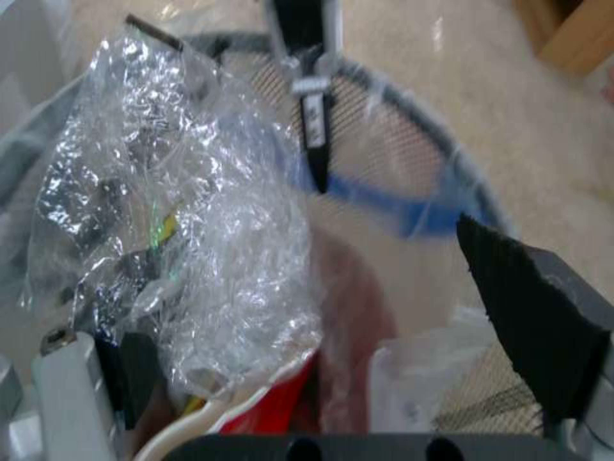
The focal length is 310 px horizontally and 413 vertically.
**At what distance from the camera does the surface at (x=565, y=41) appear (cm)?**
110.8 centimeters

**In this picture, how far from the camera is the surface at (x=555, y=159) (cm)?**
95.7 centimeters

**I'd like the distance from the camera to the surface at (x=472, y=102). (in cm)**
88.1 centimeters

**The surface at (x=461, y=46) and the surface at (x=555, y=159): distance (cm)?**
39.3 centimeters

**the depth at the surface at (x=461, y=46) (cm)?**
96.6 centimeters

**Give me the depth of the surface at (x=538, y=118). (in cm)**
99.9 centimeters

